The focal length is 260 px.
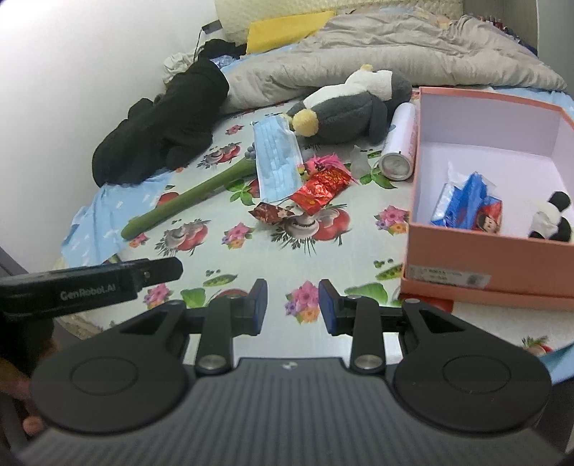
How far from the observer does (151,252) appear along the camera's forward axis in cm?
49.1

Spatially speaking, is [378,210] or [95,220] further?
[95,220]

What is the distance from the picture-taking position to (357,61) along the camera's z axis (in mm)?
656

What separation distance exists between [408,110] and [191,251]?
1.682 ft

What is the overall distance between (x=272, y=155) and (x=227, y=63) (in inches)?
57.79

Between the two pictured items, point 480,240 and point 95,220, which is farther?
point 95,220

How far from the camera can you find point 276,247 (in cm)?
41.3

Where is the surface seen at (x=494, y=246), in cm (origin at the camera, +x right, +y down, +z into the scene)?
(18.0, 2.2, 18.6)

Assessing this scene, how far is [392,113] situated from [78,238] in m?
0.963

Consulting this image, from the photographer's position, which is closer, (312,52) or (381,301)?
(381,301)

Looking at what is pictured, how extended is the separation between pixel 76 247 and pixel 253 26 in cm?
184.7

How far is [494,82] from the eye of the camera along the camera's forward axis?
1.783 feet

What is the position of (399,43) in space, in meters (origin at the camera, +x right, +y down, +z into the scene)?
(0.393, -0.647, 0.752)

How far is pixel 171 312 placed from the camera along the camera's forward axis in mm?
78

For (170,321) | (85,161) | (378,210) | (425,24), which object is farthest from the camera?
(85,161)

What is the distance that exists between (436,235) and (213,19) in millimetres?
2357

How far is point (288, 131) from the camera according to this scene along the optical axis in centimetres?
51.3

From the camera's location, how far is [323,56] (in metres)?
0.717

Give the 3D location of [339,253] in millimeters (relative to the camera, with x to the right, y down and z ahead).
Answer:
(68, 47, 370)

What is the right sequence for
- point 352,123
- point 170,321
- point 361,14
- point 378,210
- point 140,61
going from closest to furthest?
1. point 170,321
2. point 378,210
3. point 352,123
4. point 361,14
5. point 140,61

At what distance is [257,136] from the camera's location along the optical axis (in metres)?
0.527

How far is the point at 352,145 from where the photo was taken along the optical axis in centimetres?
53.6
